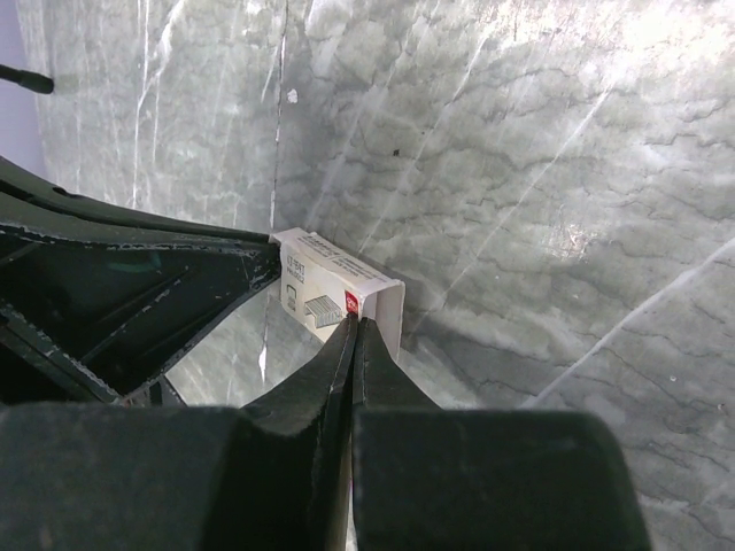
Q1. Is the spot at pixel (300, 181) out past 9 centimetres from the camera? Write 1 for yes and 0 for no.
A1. 1

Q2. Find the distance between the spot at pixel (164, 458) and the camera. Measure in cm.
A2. 3.2 centimetres

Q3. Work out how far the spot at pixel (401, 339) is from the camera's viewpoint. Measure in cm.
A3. 16.3 centimetres

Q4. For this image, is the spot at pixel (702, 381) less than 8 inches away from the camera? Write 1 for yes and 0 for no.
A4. 1

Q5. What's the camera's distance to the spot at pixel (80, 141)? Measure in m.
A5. 0.415 metres

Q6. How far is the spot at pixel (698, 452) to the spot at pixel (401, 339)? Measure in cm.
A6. 9.0 centimetres

